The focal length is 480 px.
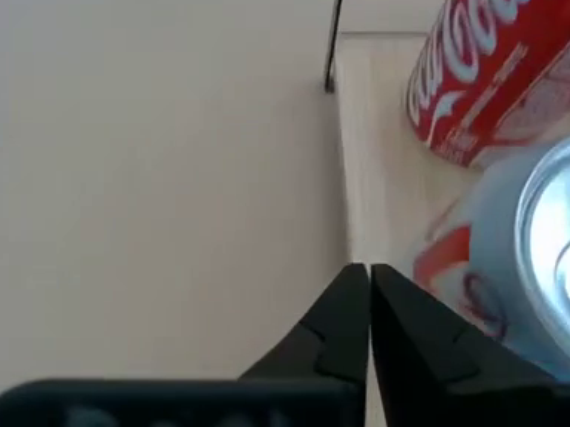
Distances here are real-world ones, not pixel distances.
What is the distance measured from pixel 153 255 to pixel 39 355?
7.0cm

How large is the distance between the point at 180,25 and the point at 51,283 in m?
0.170

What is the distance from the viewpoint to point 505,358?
0.062m

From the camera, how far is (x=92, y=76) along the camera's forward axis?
0.955 feet

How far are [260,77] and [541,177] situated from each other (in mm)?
220

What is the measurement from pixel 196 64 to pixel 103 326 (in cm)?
15.9

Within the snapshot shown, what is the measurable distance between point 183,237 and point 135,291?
0.036m

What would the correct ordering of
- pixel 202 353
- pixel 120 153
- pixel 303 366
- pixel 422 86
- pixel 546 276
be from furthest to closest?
pixel 120 153
pixel 202 353
pixel 422 86
pixel 546 276
pixel 303 366

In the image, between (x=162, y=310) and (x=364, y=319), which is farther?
(x=162, y=310)

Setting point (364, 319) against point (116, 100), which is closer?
point (364, 319)

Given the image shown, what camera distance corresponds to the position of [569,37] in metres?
0.128

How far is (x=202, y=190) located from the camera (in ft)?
0.890

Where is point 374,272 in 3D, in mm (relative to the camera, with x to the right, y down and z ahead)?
(19, 12, 99)

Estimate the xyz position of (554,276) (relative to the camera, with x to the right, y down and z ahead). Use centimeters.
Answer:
(5.6, 1.3, 9.6)

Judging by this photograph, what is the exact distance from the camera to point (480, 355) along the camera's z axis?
0.064m

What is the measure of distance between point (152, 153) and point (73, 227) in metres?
0.057

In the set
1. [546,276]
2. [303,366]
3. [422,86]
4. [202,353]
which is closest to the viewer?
[303,366]

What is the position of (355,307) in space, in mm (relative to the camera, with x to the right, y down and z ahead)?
(12, 16, 80)

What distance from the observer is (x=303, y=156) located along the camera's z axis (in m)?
0.279

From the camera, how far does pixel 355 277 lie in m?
0.094

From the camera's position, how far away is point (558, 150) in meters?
0.101

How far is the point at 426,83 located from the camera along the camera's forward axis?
0.196 meters

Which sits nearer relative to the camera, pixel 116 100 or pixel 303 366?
pixel 303 366
